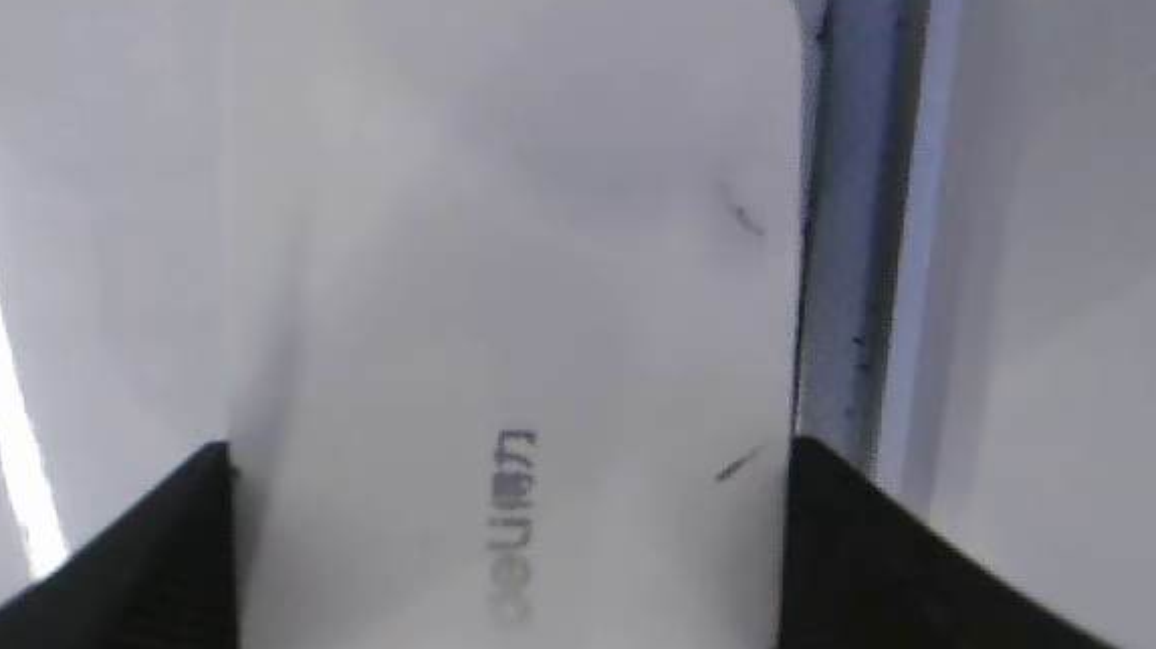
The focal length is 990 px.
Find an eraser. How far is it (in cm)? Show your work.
Pixel: (511, 293)
Endpoints: (239, 359), (792, 364)
Size in pixels = √((792 - 239)² + (364 - 359)²) = 553 px
Real size ≈ 5.8 cm
Depth = focal length × real size / size in pixels = 990 × 5.8 / 553 = 10.4 cm
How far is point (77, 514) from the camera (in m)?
0.180
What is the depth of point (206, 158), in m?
0.153
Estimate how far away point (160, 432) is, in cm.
17.2
